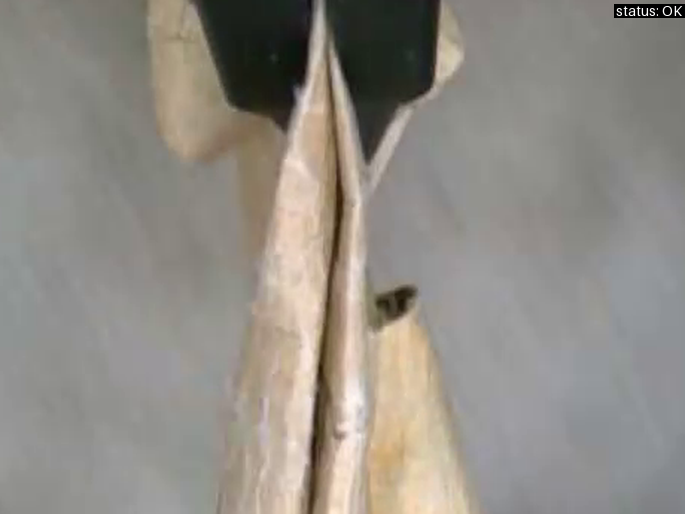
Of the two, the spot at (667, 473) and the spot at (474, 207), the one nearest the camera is the spot at (474, 207).
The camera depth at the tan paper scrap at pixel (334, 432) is 0.123 metres.
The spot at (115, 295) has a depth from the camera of 0.369 metres.
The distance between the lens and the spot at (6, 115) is 0.305 metres.
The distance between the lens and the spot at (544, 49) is 0.333 metres.
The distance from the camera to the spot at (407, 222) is 0.378 metres.
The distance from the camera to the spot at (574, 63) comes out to 0.340 metres.
